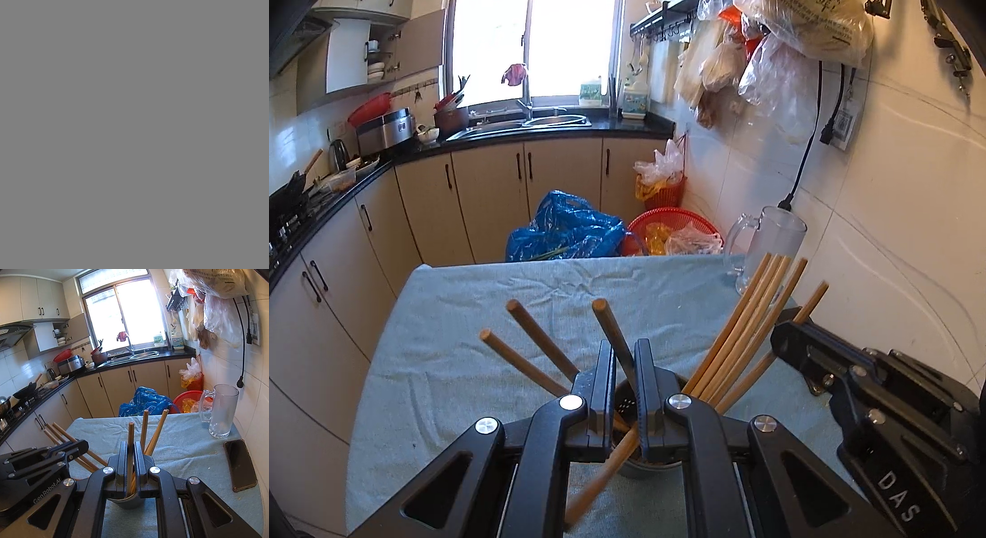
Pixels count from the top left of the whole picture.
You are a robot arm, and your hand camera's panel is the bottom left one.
Between the spot at (x=122, y=407) and the metal utensil cup located at (x=130, y=504), the lens is nearest to the metal utensil cup located at (x=130, y=504).
Checking the light chopstick located at (x=130, y=435) against the spot at (x=202, y=456), the farther from the camera turns out to be the spot at (x=202, y=456).
The paper clip located at (x=214, y=453) lies at a distance from the light chopstick located at (x=130, y=435) of about 301mm.
The spot at (x=72, y=377) sits deeper in the scene than the paper clip located at (x=214, y=453), by 1135mm.
Weighing the spot at (x=229, y=434) against the spot at (x=158, y=361) for camera distance, the nearer is the spot at (x=229, y=434).
The depth of the spot at (x=42, y=332) is 1116mm.
From where the picture was taken, the spot at (x=96, y=408) is about 1680mm away.
